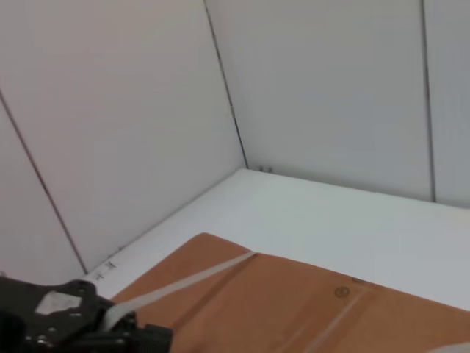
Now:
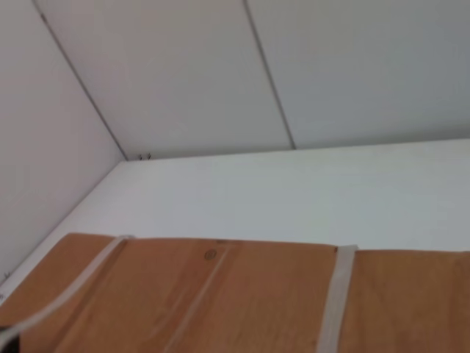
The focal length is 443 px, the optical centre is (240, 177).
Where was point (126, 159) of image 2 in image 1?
[247, 167]
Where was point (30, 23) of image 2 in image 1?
[200, 21]
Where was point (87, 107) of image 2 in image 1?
[228, 108]
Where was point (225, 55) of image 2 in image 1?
[387, 87]
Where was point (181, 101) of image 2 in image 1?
[324, 122]
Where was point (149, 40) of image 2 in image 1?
[310, 57]
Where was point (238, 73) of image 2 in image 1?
[395, 107]
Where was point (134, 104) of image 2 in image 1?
[274, 115]
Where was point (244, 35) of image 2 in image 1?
[415, 71]
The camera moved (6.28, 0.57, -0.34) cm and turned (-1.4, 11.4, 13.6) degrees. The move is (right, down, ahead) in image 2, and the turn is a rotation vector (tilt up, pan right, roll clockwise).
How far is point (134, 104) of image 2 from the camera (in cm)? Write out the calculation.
Same point in image 1: (274, 115)
Lens distortion: small
With the camera's turn undone = (274, 115) rotated by (1.4, -11.4, -13.6) degrees = (169, 108)
Parallax in x = 169 - 134 = 35 px
Pixels from centre = 169 - 240 = -71 px
Depth = (focal length * move right - pixels from centre * move ahead) / parallax = (443 * 6.28 - (-71) * (-0.34)) / 35 = (2782.04 - 24.14) / 35 = 2757.9 / 35 = 78.8 cm
